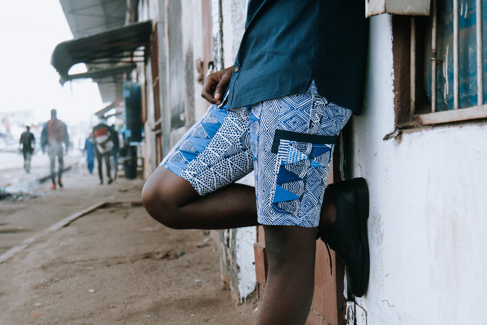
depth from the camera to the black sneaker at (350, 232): 1.54 meters
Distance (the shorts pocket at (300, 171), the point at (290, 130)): 0.10 meters
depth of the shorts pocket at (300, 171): 1.42 meters
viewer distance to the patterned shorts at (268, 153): 1.43 meters
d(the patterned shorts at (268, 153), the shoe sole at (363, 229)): 0.34 meters
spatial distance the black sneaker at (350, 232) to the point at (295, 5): 0.58 meters
